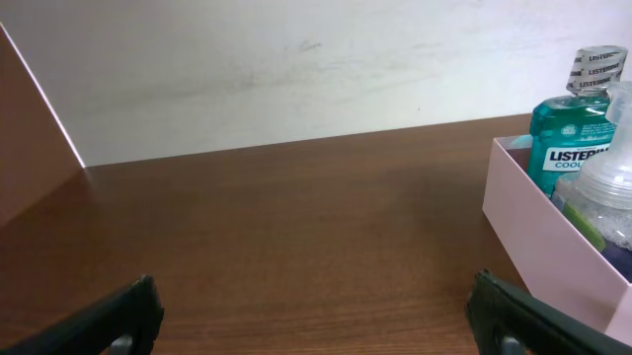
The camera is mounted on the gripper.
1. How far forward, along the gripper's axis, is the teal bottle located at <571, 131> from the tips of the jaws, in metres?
About 0.197 metres.
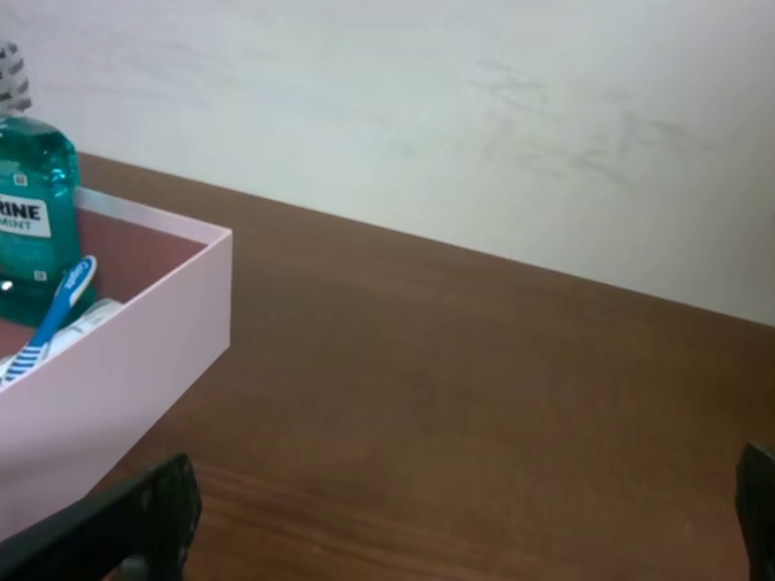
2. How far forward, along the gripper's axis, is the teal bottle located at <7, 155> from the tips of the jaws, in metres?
About 0.223 metres.
